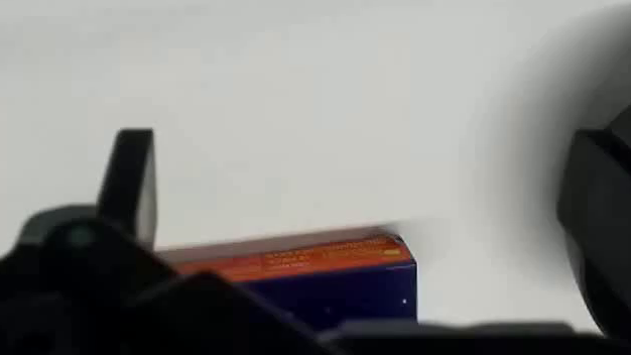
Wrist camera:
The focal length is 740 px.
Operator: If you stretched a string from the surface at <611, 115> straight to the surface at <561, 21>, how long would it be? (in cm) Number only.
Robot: 6.0
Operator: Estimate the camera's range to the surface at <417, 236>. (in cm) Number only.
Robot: 42.2
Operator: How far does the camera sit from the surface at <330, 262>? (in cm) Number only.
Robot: 41.2
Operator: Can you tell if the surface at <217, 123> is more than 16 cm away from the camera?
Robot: yes
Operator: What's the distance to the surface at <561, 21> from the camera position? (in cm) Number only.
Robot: 39.5
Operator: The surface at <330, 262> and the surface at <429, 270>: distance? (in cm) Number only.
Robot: 6.0
